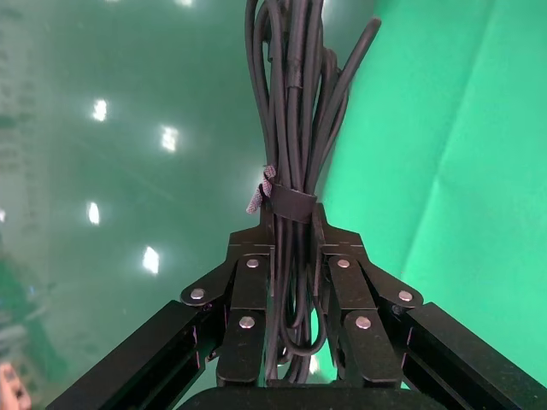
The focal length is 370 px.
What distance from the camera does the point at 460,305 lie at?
0.376m

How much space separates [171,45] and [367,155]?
0.324 m

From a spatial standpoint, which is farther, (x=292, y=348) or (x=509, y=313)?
(x=509, y=313)

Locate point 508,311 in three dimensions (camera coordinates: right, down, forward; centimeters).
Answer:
(22.3, 10.1, 35.1)

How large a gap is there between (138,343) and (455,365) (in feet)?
0.248

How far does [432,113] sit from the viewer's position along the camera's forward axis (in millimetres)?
363

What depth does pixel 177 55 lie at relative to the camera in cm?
52.3

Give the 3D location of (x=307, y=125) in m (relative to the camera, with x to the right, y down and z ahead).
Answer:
(0.013, -0.032, 0.148)

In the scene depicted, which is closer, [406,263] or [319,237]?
[319,237]

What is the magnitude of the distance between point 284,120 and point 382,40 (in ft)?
0.954

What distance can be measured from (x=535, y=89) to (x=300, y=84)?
0.896 feet

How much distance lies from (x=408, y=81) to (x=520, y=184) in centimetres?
14.2

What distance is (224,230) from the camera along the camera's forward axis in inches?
20.79

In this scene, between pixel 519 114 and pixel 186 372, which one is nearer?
pixel 186 372

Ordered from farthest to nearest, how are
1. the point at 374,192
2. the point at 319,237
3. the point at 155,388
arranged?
the point at 374,192
the point at 319,237
the point at 155,388

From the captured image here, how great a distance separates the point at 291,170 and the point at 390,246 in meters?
0.295

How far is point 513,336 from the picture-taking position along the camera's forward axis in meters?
0.351

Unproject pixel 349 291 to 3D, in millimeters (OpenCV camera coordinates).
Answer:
(22, 25, 108)

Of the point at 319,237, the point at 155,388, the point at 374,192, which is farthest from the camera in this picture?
the point at 374,192

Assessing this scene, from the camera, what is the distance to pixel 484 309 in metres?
0.364

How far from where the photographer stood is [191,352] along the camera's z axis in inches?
3.94

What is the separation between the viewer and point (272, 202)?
154mm

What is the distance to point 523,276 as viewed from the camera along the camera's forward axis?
0.338 meters
